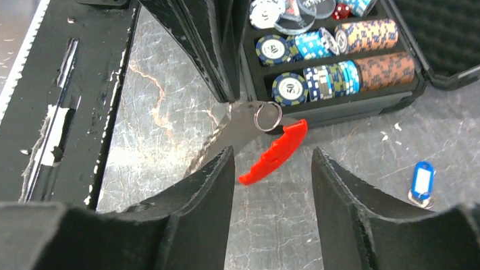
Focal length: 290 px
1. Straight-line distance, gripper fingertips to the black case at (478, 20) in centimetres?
Close to 34.2cm.
